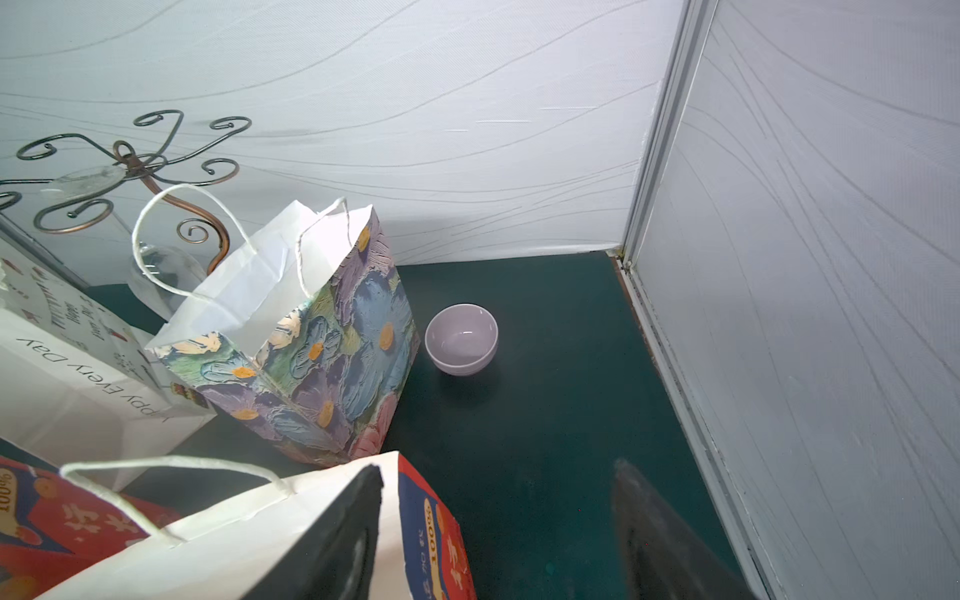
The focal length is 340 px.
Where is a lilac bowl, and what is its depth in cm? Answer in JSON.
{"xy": [460, 338], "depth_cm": 57.5}
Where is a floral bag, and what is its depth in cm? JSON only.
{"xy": [291, 332], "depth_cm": 30.4}
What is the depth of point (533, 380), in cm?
53.8
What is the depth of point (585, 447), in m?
0.469
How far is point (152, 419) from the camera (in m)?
0.484
